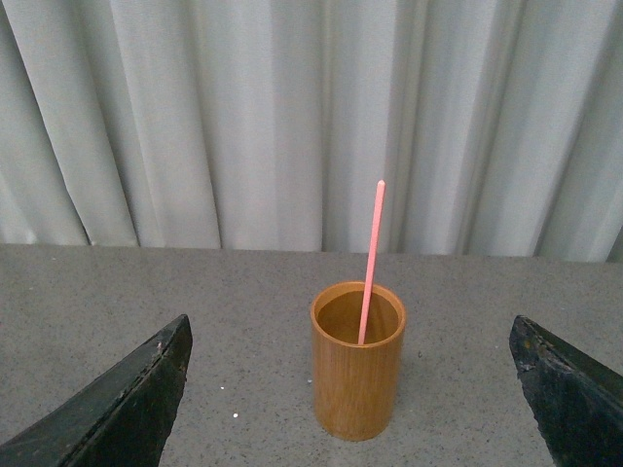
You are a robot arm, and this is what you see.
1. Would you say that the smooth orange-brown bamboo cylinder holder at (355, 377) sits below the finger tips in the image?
Yes
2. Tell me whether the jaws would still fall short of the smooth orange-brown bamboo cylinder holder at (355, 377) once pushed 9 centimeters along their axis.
Yes
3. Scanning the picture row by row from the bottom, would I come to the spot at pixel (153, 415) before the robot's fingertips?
Yes
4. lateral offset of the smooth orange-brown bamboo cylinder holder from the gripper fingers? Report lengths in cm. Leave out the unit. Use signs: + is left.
-2.7
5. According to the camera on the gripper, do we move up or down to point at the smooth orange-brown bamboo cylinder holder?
down
